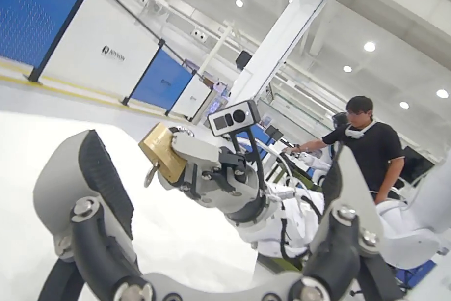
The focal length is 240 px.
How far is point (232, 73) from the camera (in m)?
5.489
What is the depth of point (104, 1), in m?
2.295
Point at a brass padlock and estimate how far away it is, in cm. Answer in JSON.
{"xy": [156, 145], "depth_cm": 19.3}
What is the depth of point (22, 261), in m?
0.237
